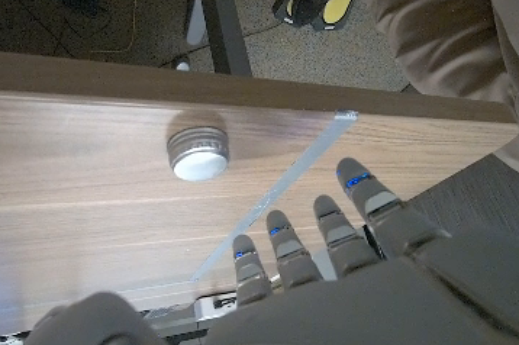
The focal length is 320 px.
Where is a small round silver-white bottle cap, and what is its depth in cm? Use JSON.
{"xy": [199, 151], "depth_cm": 19.0}
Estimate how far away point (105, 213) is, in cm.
27.0
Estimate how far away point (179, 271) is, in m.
0.513
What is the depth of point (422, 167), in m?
0.323
